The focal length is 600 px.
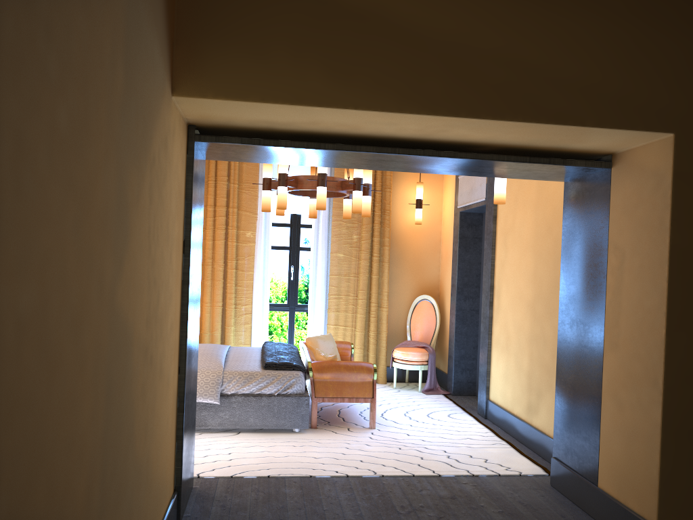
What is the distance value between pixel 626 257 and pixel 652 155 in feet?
1.91

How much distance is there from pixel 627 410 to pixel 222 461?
274 cm

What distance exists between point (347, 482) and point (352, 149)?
2.23m

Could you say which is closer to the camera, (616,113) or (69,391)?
(69,391)

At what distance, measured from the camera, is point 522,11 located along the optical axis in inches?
116

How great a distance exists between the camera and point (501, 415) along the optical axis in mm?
5612

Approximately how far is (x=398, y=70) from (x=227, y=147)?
3.66 ft

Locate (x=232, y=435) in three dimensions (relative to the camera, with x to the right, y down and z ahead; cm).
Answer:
(-96, 137, 503)

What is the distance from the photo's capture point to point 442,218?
7838 mm

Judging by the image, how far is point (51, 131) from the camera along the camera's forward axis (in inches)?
49.6

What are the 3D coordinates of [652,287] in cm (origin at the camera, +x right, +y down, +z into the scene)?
(162, 8, 318)

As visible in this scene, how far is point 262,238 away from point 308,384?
2.29m

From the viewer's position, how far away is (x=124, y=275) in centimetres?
195

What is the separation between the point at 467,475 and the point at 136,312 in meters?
3.00

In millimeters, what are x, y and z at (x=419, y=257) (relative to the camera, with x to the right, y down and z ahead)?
(946, -195, 7803)

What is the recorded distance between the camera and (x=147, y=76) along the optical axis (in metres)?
2.18

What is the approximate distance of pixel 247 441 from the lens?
4872 millimetres

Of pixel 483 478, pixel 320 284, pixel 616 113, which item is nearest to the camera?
pixel 616 113

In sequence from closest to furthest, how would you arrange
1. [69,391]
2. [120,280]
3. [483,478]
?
[69,391] < [120,280] < [483,478]

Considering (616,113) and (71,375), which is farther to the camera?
(616,113)

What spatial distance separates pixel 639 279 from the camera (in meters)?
3.28

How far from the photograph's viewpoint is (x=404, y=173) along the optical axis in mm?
7766

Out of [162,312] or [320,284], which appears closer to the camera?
[162,312]
